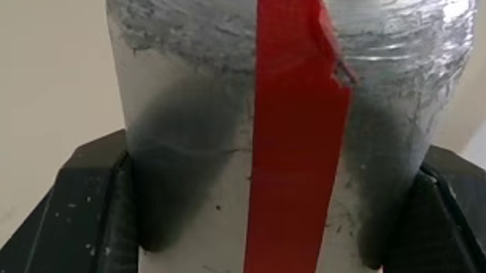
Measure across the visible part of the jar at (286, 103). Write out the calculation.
True size: about 3.7 cm
Edges: (119, 90), (437, 116)
Size in the image = sqrt((437 - 119)^2 + (116 - 90)^2) = 319 px
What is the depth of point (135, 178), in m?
0.09
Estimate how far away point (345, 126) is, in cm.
6.6
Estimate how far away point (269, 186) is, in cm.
7.1
